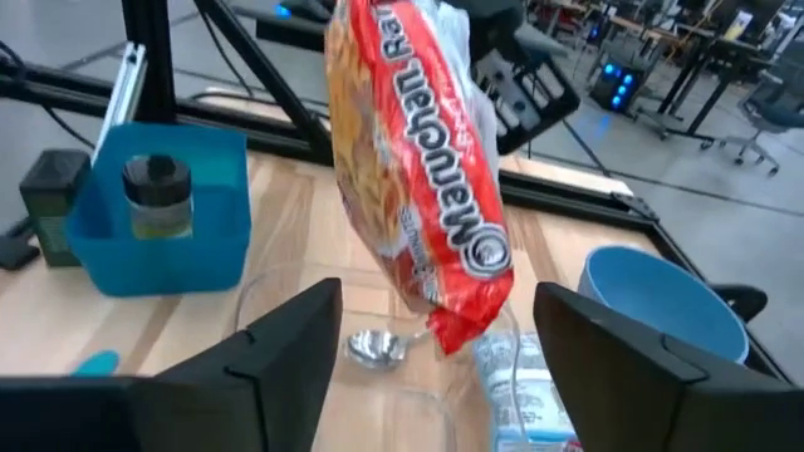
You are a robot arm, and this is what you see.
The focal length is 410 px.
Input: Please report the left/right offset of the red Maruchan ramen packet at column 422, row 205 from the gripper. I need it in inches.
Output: left 0.2
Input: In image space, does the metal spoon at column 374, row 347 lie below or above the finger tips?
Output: below
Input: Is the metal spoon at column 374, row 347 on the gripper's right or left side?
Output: left
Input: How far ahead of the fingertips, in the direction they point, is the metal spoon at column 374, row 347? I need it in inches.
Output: 7.1
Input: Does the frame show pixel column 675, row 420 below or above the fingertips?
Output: below
